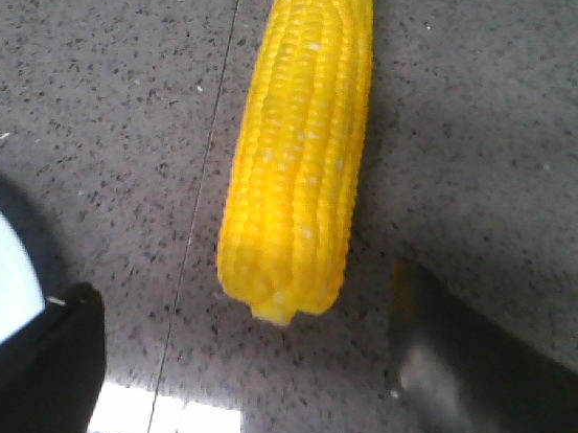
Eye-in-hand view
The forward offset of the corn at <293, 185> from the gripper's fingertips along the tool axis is 3 in.
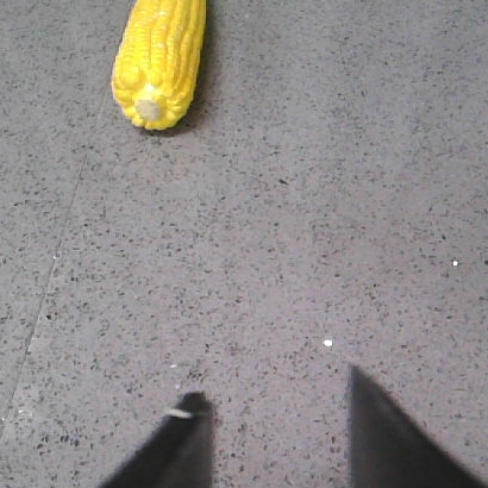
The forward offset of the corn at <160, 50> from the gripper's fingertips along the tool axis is 11 in.
